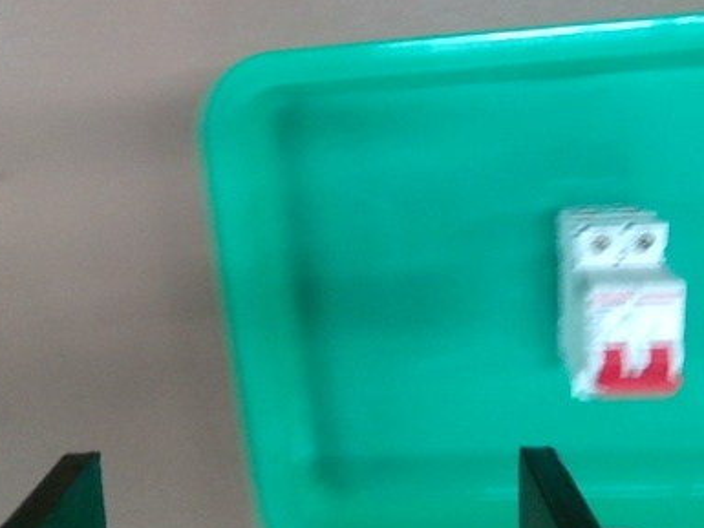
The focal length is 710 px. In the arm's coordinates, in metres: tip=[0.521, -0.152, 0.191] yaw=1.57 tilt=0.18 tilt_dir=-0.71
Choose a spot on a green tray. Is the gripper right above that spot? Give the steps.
Green tray: pixel (392, 181)
Spot straight below the gripper: (375, 232)
Error right in the image: about 0.008 m
Error up in the image: about 0.025 m
Image right, in the arm's axes = (cos(yaw), sin(yaw)) = (cos(1.57), sin(1.57)) = (0.001, 1.000)
Image up, in the arm's axes = (-sin(yaw), cos(yaw)) = (-1.000, 0.001)
Move = error right * image right + error up * image up = 0.008 * (0.001, 1.000) + 0.025 * (-1.000, 0.001) = (-0.025, 0.008) m
New position = tip + move = (0.521, -0.152) + (-0.025, 0.008) = (0.496, -0.144) m
Length of the move = sqrt((-0.025)^2 + 0.008^2) = 0.026 m
Lined up (within 0.02 m)? 0.026 >= 0.02, so no
